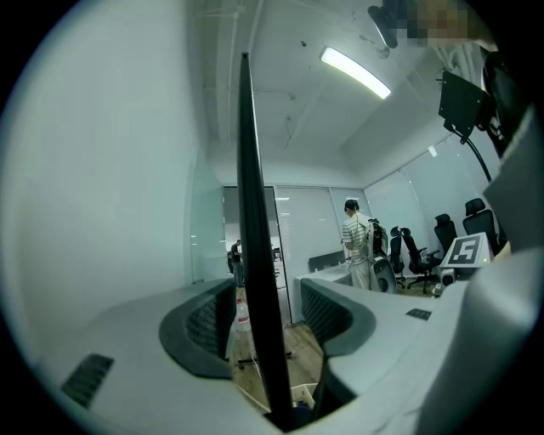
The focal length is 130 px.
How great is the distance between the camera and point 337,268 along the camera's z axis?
1874 mm

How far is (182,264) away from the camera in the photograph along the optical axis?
0.809 metres

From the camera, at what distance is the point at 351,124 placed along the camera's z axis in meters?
2.174

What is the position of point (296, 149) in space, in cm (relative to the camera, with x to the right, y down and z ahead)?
(50.7, -141.4, 244.2)

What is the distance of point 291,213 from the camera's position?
206.3 cm

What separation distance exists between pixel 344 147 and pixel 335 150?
1.573ft

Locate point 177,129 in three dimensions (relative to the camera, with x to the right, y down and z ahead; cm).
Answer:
(-74.3, -69.2, 75.4)

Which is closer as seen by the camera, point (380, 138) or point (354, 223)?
point (354, 223)

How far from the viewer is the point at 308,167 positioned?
2386 mm

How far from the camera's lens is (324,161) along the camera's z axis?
2565mm

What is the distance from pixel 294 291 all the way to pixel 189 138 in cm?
235.6

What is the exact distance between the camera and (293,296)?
172.9cm

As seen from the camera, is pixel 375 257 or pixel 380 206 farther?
pixel 380 206

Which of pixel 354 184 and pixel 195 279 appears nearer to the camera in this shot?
pixel 195 279

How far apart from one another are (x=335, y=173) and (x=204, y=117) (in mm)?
2662

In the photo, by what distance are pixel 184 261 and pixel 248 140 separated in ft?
3.545

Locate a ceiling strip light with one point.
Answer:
(354, 73)

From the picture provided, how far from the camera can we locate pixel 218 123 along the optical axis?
1.736 metres
